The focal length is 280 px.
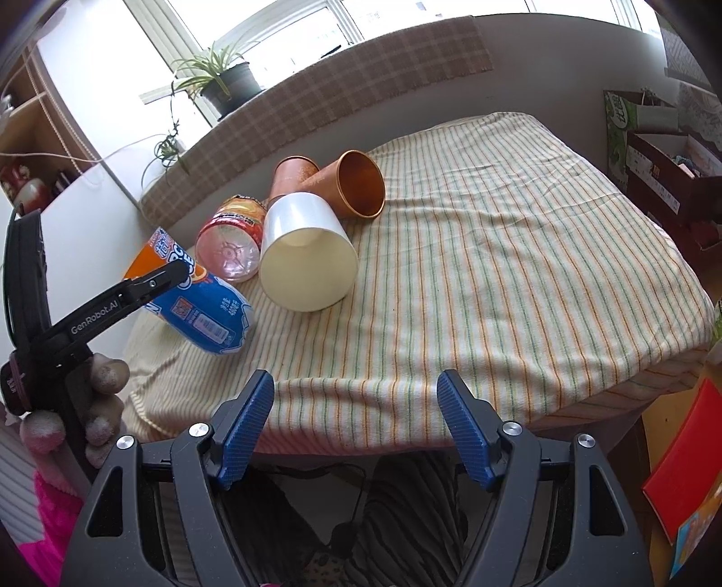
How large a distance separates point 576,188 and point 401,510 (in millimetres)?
379

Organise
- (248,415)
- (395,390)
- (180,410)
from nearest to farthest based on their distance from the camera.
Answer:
(248,415) < (395,390) < (180,410)

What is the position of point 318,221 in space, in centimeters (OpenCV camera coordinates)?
(-2.6, -5.6, 19.0)

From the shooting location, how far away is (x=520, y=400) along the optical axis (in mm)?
116

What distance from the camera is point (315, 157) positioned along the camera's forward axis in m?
0.516

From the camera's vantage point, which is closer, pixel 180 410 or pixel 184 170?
pixel 180 410

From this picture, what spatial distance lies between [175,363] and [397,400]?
281mm

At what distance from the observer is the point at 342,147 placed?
49.7 centimetres

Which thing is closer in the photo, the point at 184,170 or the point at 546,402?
the point at 546,402

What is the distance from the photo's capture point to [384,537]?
231 mm

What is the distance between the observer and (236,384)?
8.53 inches

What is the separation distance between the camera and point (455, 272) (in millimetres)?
184

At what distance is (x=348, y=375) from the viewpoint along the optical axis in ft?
0.575

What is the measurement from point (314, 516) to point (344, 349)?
0.812 meters

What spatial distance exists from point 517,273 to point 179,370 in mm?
342

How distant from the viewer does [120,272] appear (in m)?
0.536

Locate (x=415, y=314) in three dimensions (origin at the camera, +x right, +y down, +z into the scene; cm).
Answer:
(4.0, 0.9, 18.1)

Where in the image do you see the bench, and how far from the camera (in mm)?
[481,286], 166 mm
